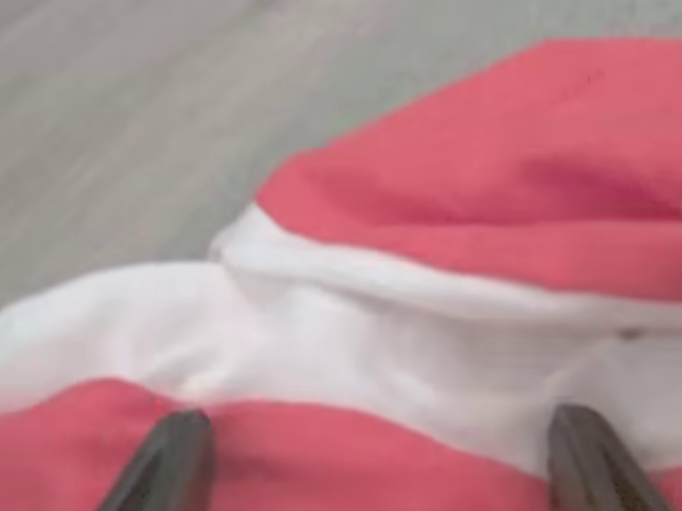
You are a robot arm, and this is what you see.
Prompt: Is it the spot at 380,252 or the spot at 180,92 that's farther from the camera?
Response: The spot at 180,92

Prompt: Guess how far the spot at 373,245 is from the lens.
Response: 113 millimetres

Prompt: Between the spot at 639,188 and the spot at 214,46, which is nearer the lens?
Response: The spot at 639,188

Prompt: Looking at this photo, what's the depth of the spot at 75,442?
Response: 109 millimetres

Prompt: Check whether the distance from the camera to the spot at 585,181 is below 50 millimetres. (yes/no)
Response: No

